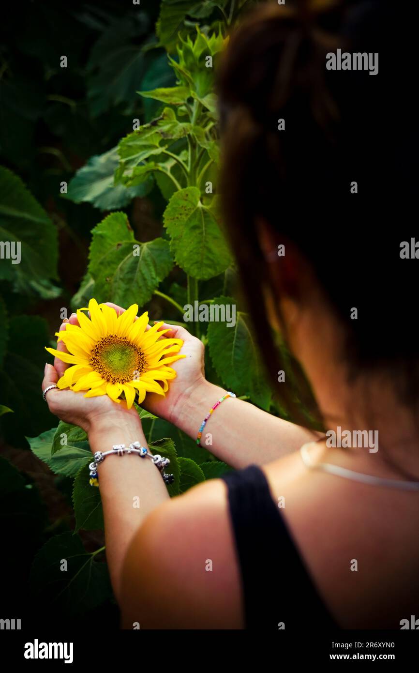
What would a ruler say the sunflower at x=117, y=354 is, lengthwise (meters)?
0.130 m.

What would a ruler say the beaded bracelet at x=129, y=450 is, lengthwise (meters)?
0.068 m.

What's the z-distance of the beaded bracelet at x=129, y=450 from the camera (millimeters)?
902 mm.

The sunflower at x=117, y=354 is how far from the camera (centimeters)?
100.6 cm.

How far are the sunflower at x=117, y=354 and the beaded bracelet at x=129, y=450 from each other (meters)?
0.133 m.

